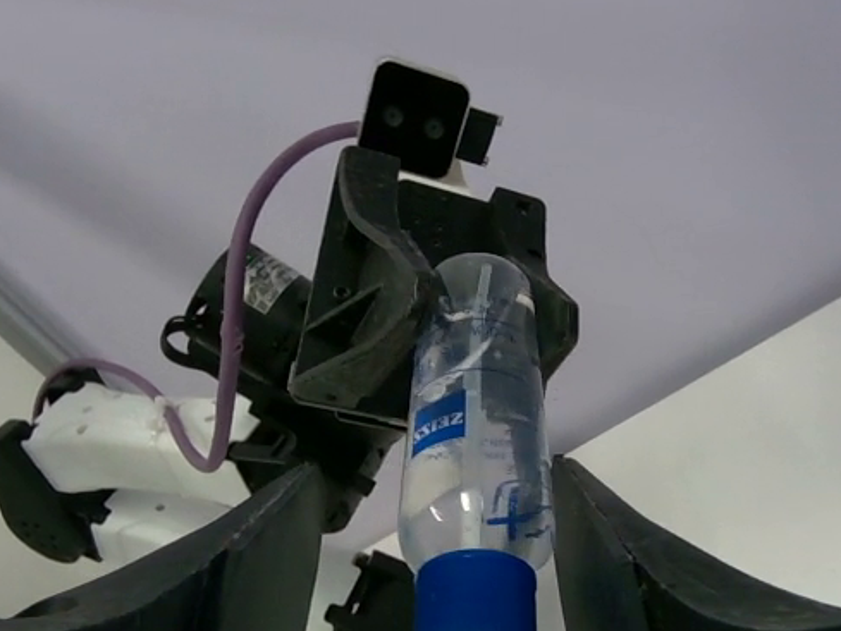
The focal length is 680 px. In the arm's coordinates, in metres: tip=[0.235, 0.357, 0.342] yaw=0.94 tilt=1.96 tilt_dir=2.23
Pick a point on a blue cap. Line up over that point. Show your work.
Blue cap: pixel (477, 594)
Where the gripper would land: below the picture
Error right in the picture ~ 0.005 m
Error up in the picture ~ -0.034 m (as if seen from straight overhead; perspective puts the point's pixel above the landing spot)
Picture right, in the arm's axes = (cos(yaw), sin(yaw)) = (cos(0.94), sin(0.94)) = (0.590, 0.808)
Picture up, in the arm's axes = (-sin(yaw), cos(yaw)) = (-0.808, 0.590)
Move = error right * picture right + error up * picture up = 0.005 * (0.590, 0.808) + (-0.034) * (-0.808, 0.590) = (0.030, -0.016) m
Goal = tip + move = (0.235, 0.357) + (0.030, -0.016) = (0.265, 0.341) m
Length of the move = sqrt(0.030**2 + (-0.016)**2) = 0.034 m
Lined up to begin with (within 0.02 m)? 0.034 >= 0.02, so no
